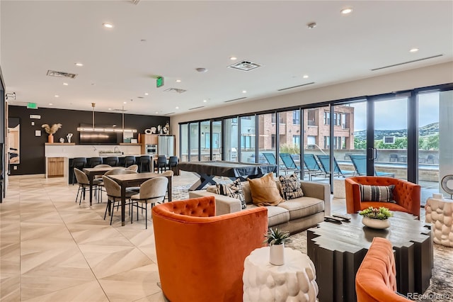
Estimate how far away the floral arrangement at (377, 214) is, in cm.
284.6
